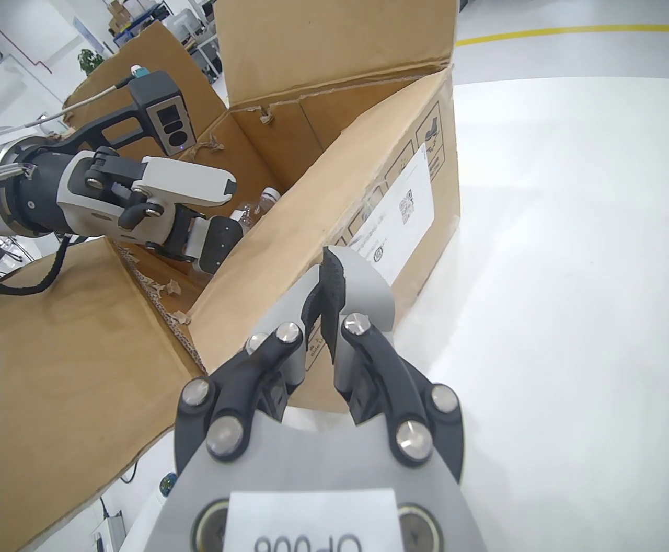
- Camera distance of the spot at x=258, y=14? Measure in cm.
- Roughly 23.7 cm from the viewpoint.
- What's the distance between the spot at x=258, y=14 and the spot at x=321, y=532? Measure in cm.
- Roughly 36.4 cm.
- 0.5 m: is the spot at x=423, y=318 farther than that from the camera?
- no
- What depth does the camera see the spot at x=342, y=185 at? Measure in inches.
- 6.0 in or so.
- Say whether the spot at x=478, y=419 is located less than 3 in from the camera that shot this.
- no
